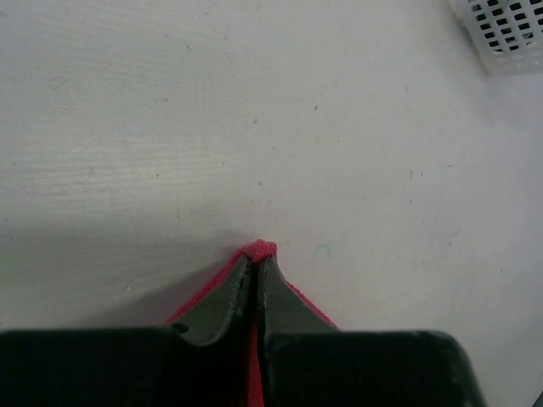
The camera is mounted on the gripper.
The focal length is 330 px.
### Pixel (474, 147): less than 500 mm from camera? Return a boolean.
True

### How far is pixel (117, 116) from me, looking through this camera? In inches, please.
Its depth is about 5.0 in.

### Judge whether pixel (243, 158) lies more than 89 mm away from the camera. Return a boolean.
True

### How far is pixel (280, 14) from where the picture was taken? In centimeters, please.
The camera is 17.8 cm from pixel (280, 14).

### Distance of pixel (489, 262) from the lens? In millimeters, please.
It's about 322 mm away.

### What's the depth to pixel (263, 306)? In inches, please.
Around 3.5 in.

